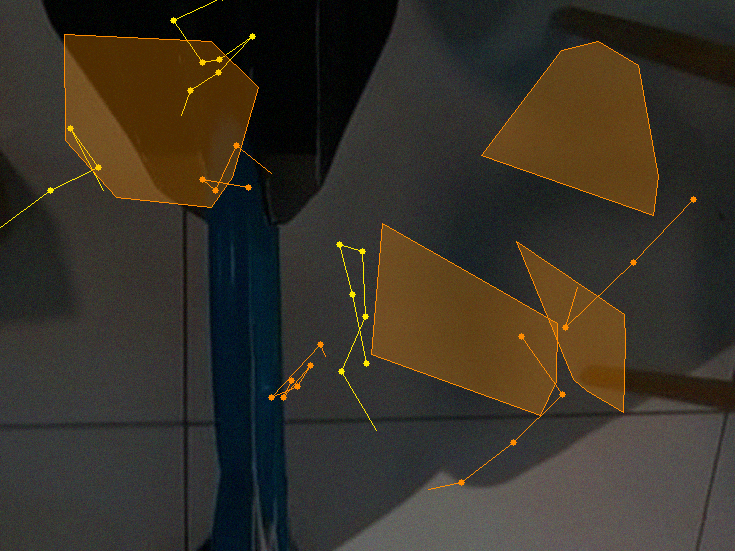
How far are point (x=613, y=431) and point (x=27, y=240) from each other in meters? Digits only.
0.604
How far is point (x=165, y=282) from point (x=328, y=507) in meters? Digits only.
0.284
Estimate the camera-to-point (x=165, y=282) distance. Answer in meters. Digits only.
0.707
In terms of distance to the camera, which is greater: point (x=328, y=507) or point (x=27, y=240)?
point (x=328, y=507)
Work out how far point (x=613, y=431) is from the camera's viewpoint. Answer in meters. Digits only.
0.853
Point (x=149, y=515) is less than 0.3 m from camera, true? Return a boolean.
False
